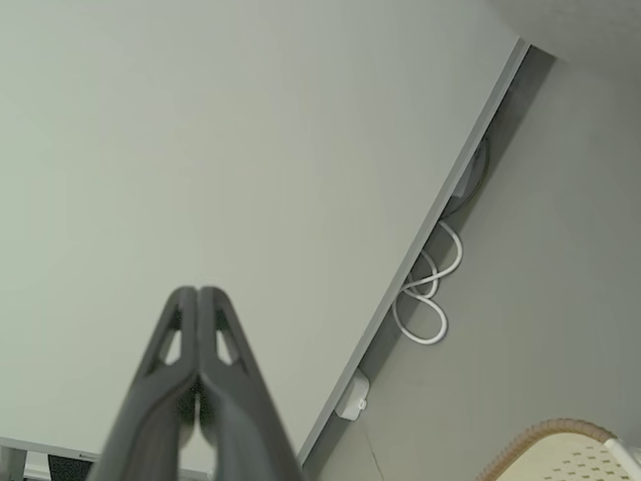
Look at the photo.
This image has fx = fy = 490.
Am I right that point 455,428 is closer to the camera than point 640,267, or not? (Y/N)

N

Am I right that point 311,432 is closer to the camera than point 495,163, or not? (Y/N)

N

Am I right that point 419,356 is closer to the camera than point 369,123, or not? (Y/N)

N

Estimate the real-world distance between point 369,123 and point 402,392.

Around 18.1 in.

